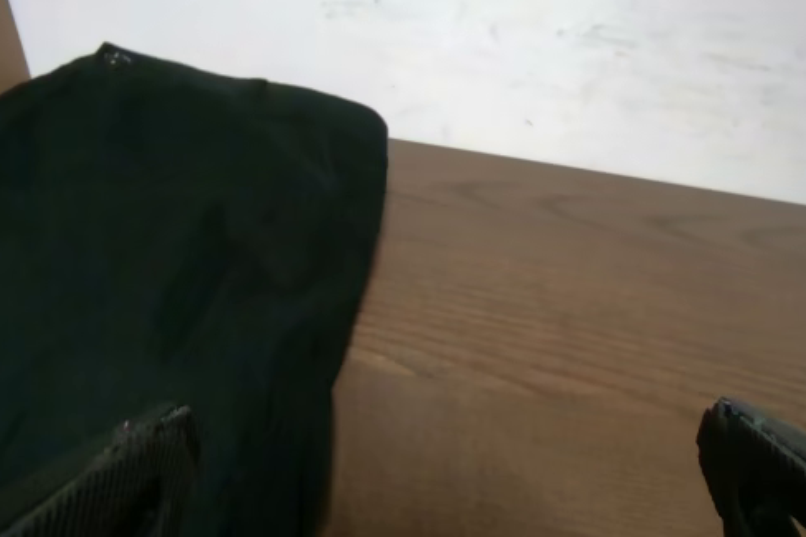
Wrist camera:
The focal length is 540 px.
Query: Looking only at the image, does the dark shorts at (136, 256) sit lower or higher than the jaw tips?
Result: Higher.
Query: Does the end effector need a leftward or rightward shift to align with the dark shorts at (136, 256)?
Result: Left.
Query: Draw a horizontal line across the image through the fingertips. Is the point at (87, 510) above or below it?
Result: Below.
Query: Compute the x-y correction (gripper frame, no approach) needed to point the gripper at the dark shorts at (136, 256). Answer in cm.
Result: 16.1 cm left / 5.5 cm down.
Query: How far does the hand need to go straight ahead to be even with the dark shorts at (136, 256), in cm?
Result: Approx. 16.9 cm.
